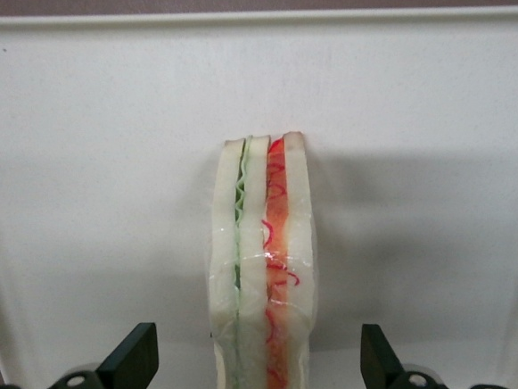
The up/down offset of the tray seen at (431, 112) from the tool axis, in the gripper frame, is 0.11 m up.
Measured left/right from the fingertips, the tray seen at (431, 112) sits 0.09 m right.
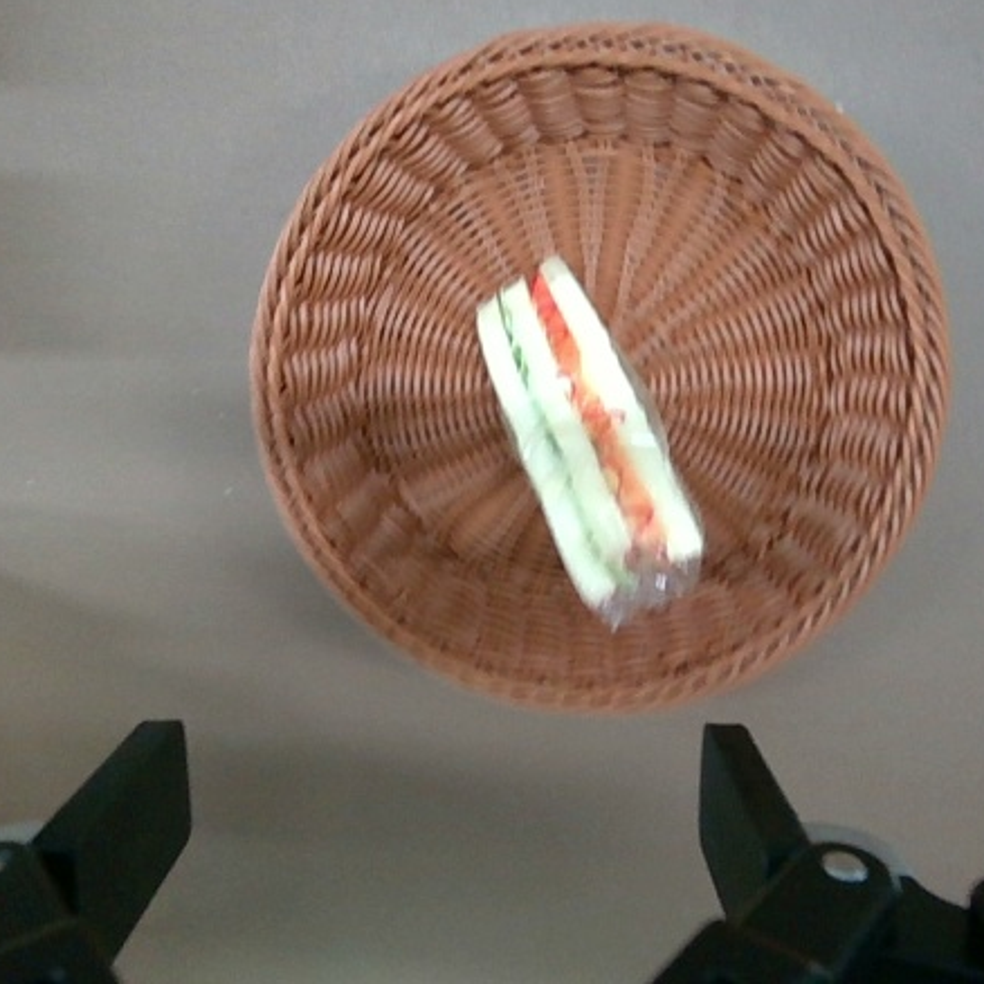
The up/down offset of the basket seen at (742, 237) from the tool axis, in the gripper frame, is 0.11 m up.
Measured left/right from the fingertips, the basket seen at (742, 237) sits 0.11 m right.
